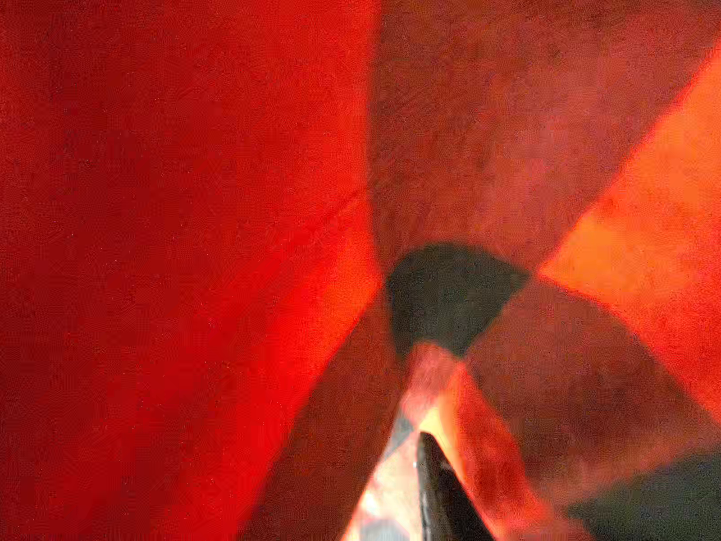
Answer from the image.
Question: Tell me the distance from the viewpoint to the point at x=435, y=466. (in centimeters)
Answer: approximately 7.5cm

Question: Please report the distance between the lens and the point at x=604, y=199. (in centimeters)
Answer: approximately 6.1cm

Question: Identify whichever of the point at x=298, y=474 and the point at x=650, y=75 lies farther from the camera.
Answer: the point at x=298, y=474

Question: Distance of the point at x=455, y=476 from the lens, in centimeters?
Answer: approximately 7.2cm

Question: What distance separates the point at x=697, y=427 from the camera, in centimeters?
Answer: approximately 5.8cm

